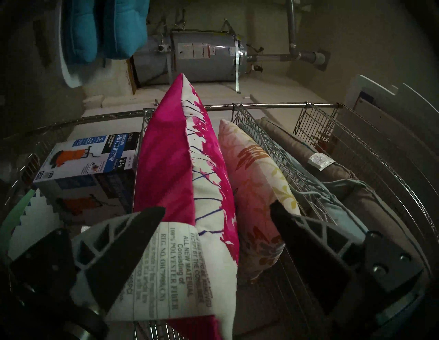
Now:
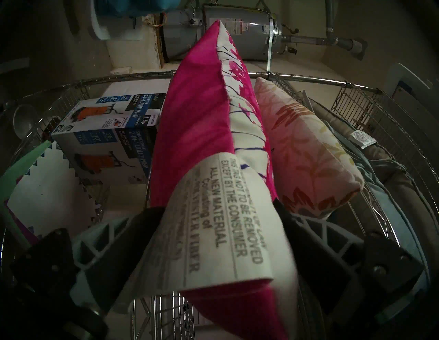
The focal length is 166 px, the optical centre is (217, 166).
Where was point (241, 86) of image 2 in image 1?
[203, 141]
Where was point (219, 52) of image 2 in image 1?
[183, 107]
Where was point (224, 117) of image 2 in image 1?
[188, 185]
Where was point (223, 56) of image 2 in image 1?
[187, 111]
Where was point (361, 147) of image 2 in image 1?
[320, 170]
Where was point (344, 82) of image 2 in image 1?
[305, 103]
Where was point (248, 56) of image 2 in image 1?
[218, 78]
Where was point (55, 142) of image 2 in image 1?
[38, 190]
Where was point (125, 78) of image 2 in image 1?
[99, 118]
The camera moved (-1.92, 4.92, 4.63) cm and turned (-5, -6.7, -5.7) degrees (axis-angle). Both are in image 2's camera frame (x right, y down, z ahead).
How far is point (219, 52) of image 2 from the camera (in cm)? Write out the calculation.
Match in image 1: (183, 107)
Lens distortion: too large to triangulate
Depth: about 27.4 cm
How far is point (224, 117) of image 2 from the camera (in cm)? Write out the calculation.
Match in image 1: (188, 185)
Lens distortion: small
Without the rotation = (188, 185) rotated by (5, 6.7, 5.7) degrees = (207, 168)
Shift in y = 168 - 117 = 51 px
Pixels from centre = 168 - 166 = 2 px
Depth = (focal length * move down - pixels from centre * move ahead) / shift = (166 * 4.92 - 2 * 4.63) / 51 = (816.72 - 9.26) / 51 = 807.46 / 51 = 15.8 cm
